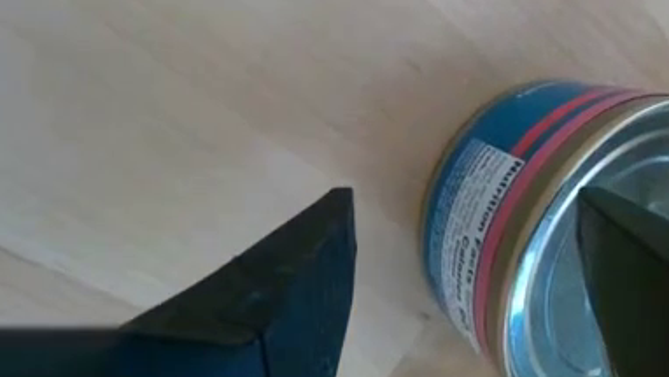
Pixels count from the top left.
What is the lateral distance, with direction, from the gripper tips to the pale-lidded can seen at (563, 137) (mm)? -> 23 millimetres right
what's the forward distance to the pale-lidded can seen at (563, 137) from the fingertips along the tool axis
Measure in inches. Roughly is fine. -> 1 inch
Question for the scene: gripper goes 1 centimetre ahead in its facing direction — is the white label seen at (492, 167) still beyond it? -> yes
